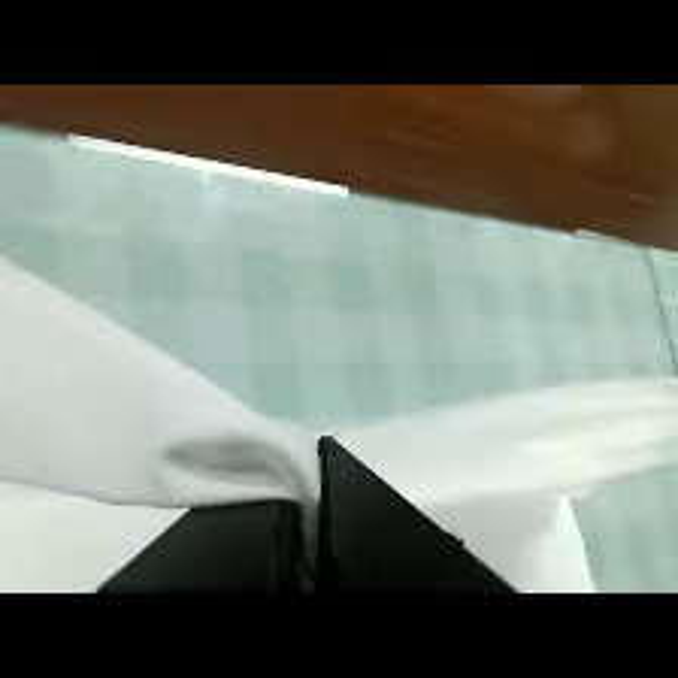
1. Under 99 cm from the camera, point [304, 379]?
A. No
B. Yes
B
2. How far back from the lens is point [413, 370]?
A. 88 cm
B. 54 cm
B
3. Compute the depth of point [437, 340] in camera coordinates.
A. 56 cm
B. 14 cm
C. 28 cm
A
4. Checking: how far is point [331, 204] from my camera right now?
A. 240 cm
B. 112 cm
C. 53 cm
C
